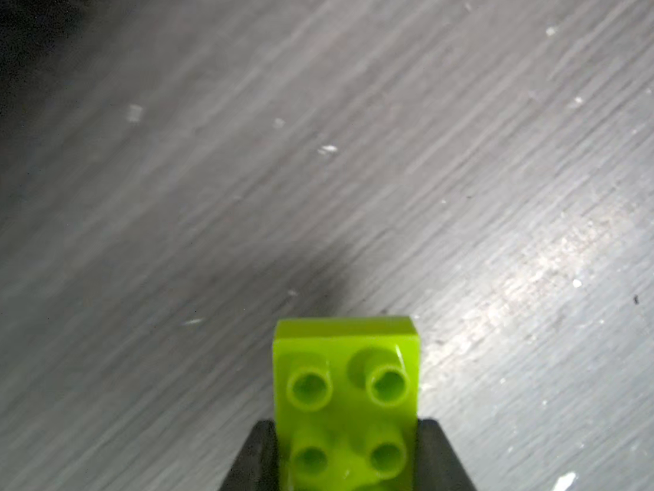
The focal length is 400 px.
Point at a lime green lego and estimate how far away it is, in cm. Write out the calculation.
Pixel: (346, 365)
Edges: (279, 453), (413, 453)
Span in pixels = 413 - 279 = 134 px
True span ~ 2.9 cm
Depth = focal length * true span / span in pixels = 400 * 2.9 / 134 = 8.7 cm
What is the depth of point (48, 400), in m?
0.118
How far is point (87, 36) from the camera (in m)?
0.104
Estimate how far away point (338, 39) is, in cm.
10.8
